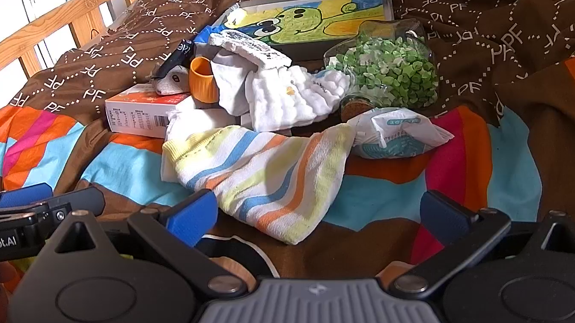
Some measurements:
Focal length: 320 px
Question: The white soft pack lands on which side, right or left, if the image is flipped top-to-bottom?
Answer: Right

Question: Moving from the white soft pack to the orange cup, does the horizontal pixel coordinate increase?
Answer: No

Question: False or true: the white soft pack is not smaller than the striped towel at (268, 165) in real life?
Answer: False

